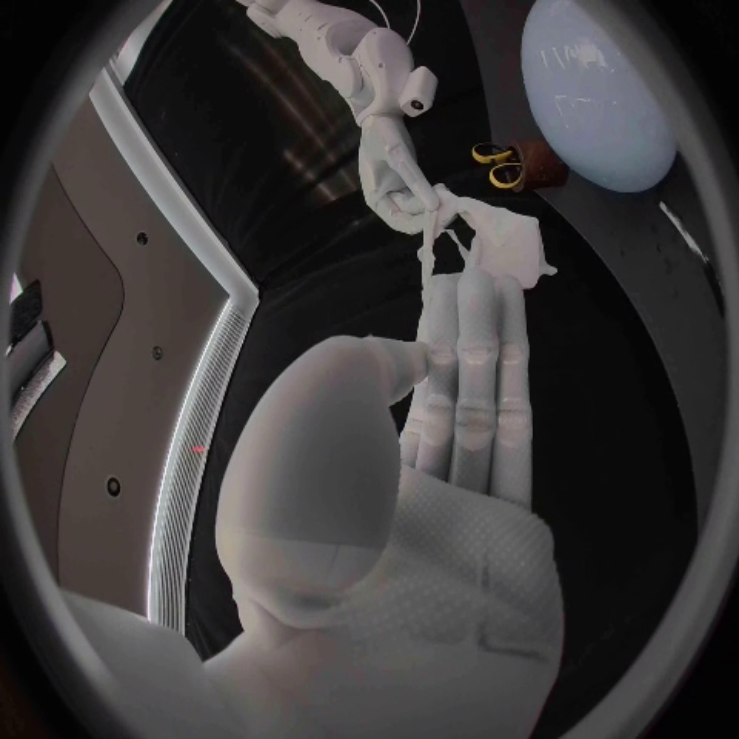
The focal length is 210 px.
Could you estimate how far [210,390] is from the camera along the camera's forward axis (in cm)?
102.1

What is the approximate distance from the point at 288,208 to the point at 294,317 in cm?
57.5

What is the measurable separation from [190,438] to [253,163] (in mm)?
1291

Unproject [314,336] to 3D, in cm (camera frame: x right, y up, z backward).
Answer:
(-26.2, 13.0, -94.3)

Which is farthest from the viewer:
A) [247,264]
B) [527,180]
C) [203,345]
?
[247,264]

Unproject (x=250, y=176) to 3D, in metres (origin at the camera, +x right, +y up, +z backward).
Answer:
(-0.722, 0.931, -0.913)

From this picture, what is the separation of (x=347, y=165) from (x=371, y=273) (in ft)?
1.80

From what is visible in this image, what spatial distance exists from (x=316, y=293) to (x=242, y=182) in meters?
0.77

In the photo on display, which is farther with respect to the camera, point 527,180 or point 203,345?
point 203,345

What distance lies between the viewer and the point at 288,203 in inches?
41.86

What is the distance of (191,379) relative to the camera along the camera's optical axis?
36.36 inches

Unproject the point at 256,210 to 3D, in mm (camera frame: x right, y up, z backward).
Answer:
(-735, 826, -1066)

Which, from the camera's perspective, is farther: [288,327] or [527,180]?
[288,327]

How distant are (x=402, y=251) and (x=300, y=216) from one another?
691mm

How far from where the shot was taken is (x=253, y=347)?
3.874 feet

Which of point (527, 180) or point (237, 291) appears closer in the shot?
point (527, 180)

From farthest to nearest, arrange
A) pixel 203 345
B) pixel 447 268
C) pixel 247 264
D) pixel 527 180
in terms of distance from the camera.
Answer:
1. pixel 247 264
2. pixel 203 345
3. pixel 447 268
4. pixel 527 180

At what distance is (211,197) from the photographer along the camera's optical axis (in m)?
0.96

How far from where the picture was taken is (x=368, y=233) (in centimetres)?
110.3

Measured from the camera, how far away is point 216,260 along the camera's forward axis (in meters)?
1.12

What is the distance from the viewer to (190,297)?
942 millimetres

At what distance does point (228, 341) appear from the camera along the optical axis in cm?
118.0

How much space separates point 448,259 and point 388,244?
0.38 meters
